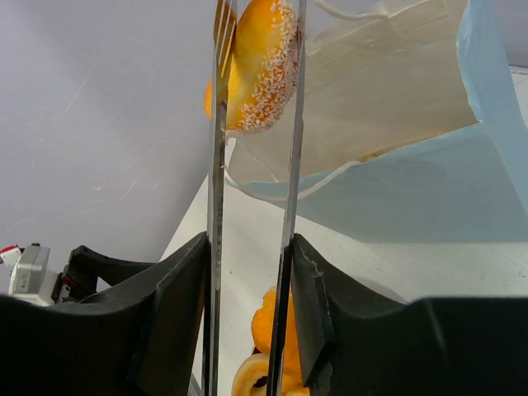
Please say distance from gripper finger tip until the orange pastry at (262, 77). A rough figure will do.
around 7 cm
